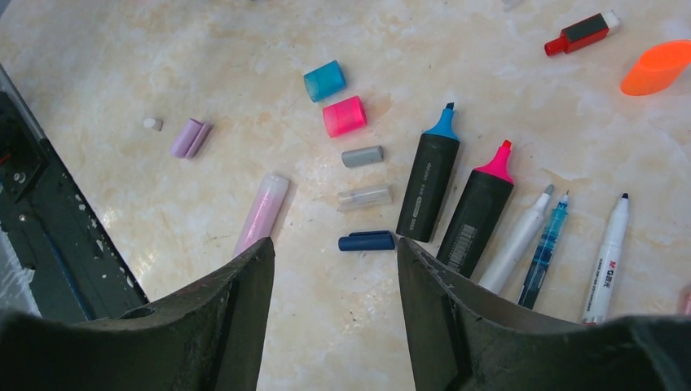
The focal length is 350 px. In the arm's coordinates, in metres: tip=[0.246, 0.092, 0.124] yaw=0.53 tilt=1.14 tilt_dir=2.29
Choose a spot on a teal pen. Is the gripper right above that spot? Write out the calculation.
Teal pen: at (552, 228)
Going straight down, the gripper lands at: (398, 261)
Offset right in the picture ≈ 0.098 m
Offset up in the picture ≈ 0.017 m
Picture right, in the arm's axes = (cos(yaw), sin(yaw)) = (cos(0.53), sin(0.53)) = (0.863, 0.506)
Picture up, in the arm's axes = (-sin(yaw), cos(yaw)) = (-0.506, 0.863)
Move = offset right × picture right + offset up × picture up = 0.098 × (0.863, 0.506) + 0.017 × (-0.506, 0.863) = (0.076, 0.064) m
Goal = tip + move = (0.246, 0.092) + (0.076, 0.064) = (0.322, 0.156) m
Length of the move = √(0.076² + 0.064²) = 0.099 m
Lined up (within 0.02 m)? 0.099 ≥ 0.02, so no
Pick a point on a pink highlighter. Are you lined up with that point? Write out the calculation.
Pink highlighter: at (272, 191)
Going straight down, the gripper lands at: (398, 261)
Offset right in the picture ≈ -0.102 m
Offset up in the picture ≈ 0.059 m
Picture right, in the arm's axes = (cos(yaw), sin(yaw)) = (cos(0.53), sin(0.53)) = (0.863, 0.506)
Picture up, in the arm's axes = (-sin(yaw), cos(yaw)) = (-0.506, 0.863)
Move = offset right × picture right + offset up × picture up = -0.102 × (0.863, 0.506) + 0.059 × (-0.506, 0.863) = (-0.118, -0.001) m
Goal = tip + move = (0.246, 0.092) + (-0.118, -0.001) = (0.128, 0.091) m
Length of the move = √((-0.118)² + (-0.001)²) = 0.118 m
Lined up (within 0.02 m)? 0.118 ≥ 0.02, so no
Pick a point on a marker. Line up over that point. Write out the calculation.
Marker: at (610, 248)
Going straight down, the gripper lands at: (398, 261)
Offset right in the picture ≈ 0.126 m
Offset up in the picture ≈ 0.004 m
Picture right, in the arm's axes = (cos(yaw), sin(yaw)) = (cos(0.53), sin(0.53)) = (0.863, 0.506)
Picture up, in the arm's axes = (-sin(yaw), cos(yaw)) = (-0.506, 0.863)
Move = offset right × picture right + offset up × picture up = 0.126 × (0.863, 0.506) + 0.004 × (-0.506, 0.863) = (0.107, 0.067) m
Goal = tip + move = (0.246, 0.092) + (0.107, 0.067) = (0.353, 0.159) m
Length of the move = √(0.107² + 0.067²) = 0.126 m
Lined up to begin with (within 0.02 m)? 0.126 ≥ 0.02, so no
